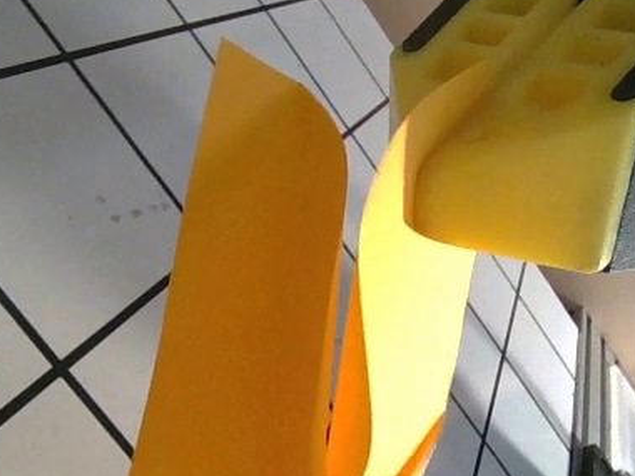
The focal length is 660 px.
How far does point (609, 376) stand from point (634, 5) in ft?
2.044

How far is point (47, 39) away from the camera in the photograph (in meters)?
0.280

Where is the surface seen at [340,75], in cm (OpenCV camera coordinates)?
(1.6, -11.9, 49.9)

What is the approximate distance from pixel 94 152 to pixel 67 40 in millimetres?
57

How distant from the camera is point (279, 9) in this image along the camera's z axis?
0.473m

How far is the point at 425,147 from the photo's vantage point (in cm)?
11.6

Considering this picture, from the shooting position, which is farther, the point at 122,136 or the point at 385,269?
the point at 122,136

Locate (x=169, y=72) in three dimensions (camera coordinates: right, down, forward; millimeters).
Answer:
(-74, -82, 336)

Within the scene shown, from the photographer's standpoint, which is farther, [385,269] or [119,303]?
[119,303]

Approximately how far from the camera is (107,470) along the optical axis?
0.676 feet

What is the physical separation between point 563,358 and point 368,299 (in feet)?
1.748

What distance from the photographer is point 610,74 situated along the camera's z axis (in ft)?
0.385

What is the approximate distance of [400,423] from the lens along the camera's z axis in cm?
14.8

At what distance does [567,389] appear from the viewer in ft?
1.851

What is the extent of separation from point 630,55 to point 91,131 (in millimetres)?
215

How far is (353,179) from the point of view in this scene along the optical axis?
438mm

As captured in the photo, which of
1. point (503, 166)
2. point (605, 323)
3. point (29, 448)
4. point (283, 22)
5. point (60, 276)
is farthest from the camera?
point (605, 323)
